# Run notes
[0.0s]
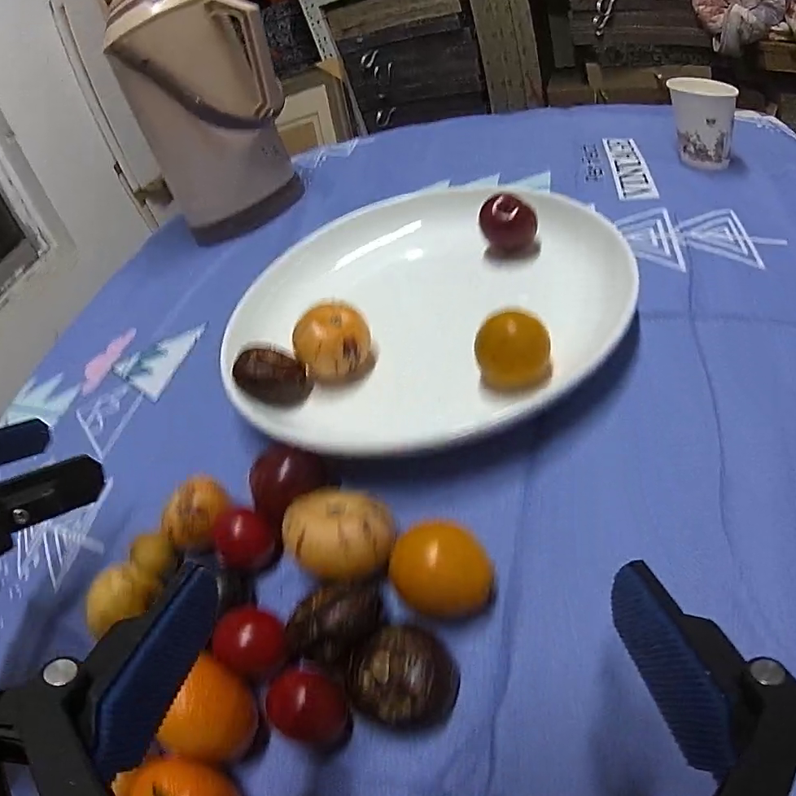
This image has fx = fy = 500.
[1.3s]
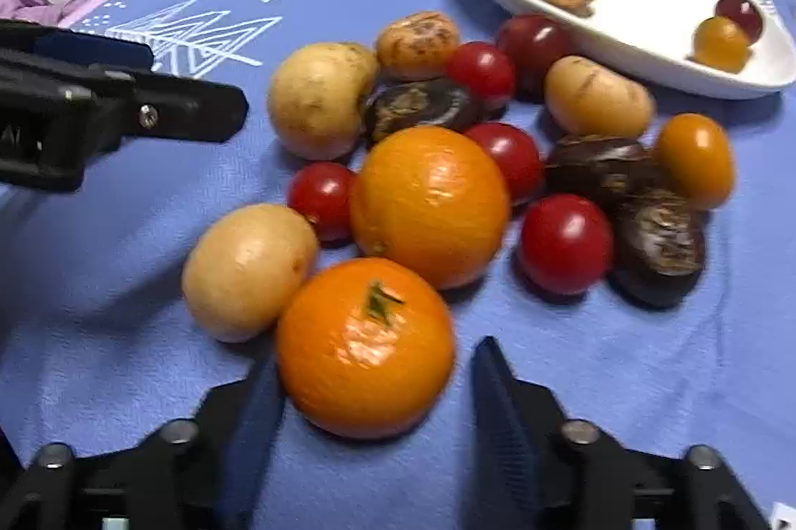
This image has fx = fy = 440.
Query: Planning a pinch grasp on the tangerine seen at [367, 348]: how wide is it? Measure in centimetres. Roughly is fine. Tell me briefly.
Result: roughly 4 cm
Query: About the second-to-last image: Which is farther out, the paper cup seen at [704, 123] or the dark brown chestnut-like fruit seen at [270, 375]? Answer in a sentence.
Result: It's the paper cup.
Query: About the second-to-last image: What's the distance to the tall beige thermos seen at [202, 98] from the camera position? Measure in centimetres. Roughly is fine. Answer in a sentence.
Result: I'd estimate 40 cm.
